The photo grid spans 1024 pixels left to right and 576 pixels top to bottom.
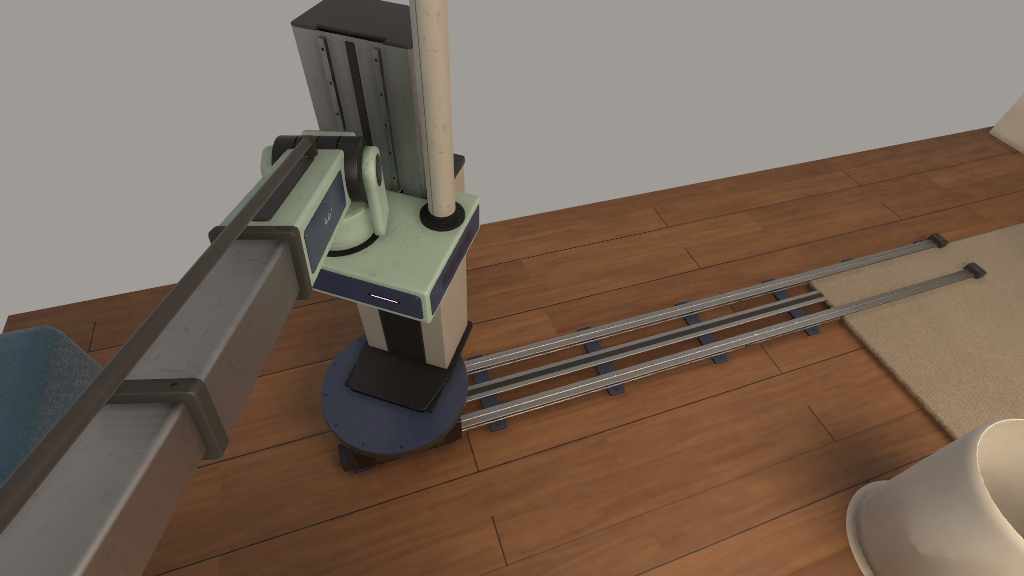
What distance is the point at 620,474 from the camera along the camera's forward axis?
160.5 centimetres

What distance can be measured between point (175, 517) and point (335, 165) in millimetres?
1313

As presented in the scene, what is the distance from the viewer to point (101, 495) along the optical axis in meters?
0.31

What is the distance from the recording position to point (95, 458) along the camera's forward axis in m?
0.33

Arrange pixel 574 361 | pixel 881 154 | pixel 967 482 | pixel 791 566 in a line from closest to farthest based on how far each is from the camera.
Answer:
1. pixel 967 482
2. pixel 791 566
3. pixel 574 361
4. pixel 881 154

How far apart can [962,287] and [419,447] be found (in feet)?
7.96

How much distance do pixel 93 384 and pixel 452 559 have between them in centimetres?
131.1

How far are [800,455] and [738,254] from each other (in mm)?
947

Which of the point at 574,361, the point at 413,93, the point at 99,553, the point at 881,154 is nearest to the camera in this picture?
the point at 99,553

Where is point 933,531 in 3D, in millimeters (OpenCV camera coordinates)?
(1052, 608, 1244)

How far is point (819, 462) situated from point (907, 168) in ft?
6.88

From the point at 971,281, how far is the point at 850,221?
540 millimetres

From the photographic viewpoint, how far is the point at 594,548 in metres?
1.46

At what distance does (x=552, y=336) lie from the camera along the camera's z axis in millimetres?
1939

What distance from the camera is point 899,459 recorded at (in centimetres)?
169.2

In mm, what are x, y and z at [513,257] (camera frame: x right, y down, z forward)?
(7, -135, 2202)

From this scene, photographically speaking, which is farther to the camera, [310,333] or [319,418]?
[310,333]

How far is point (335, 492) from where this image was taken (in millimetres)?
1521

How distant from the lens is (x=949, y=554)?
121.1 centimetres

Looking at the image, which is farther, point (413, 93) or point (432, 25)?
point (413, 93)

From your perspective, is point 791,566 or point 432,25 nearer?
point 432,25

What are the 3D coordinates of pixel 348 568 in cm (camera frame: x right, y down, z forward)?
(-45.7, 78.3, 139.2)

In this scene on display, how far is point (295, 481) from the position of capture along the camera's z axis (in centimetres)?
153.5
